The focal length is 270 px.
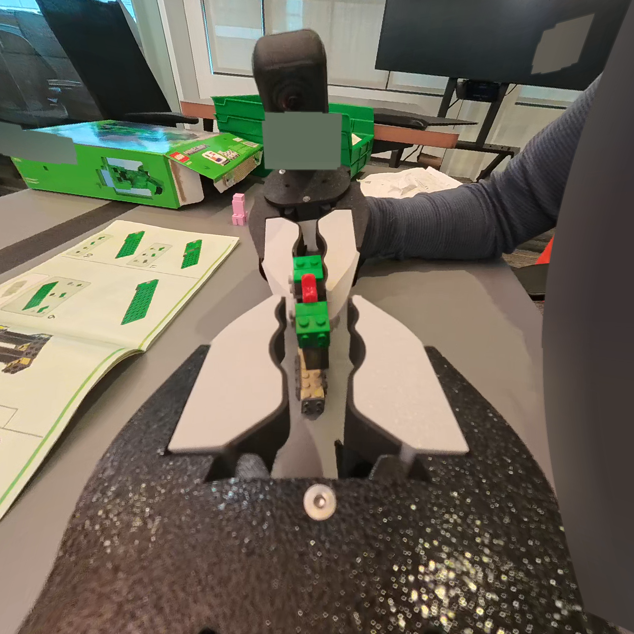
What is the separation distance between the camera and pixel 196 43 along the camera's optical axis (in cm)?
323.9

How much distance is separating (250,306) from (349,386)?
202 mm

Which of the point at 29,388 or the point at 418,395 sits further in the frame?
the point at 29,388

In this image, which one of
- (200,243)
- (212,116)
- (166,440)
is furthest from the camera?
(212,116)

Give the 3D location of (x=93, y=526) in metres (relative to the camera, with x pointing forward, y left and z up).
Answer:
(0.050, 0.042, -0.039)

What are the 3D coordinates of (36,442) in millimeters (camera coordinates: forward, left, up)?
(151, 159, -72)

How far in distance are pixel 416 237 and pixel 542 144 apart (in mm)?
153

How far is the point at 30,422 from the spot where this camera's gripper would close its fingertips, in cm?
18.4

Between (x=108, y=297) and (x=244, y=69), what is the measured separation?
14.651 ft

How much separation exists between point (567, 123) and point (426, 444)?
0.368 metres

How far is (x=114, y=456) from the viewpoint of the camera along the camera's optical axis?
6.1 centimetres

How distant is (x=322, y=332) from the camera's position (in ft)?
0.434

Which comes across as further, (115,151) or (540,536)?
(115,151)

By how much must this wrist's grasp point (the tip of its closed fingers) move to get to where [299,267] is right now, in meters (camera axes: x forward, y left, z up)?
(0.005, 0.010, 0.019)

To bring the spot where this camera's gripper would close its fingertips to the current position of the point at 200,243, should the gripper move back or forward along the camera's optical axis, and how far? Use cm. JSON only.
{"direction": "forward", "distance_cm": 20.0}

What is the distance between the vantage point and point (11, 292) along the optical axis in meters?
0.249

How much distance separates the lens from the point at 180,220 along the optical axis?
394 millimetres

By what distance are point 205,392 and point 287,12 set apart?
14.798 feet

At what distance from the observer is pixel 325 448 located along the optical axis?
16.9 cm

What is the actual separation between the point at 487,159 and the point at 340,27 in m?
2.260

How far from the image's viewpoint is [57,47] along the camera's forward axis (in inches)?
93.13

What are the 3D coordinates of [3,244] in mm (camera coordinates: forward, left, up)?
(313, 369, 85)

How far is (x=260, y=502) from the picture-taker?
0.162ft

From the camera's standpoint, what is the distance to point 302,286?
0.141 m

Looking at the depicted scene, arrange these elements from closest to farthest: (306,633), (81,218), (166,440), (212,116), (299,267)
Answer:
(306,633) < (166,440) < (299,267) < (81,218) < (212,116)

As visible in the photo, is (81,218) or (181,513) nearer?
(181,513)

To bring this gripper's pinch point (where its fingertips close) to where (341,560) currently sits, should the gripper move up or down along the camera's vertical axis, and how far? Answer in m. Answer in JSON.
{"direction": "down", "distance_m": 0.048}
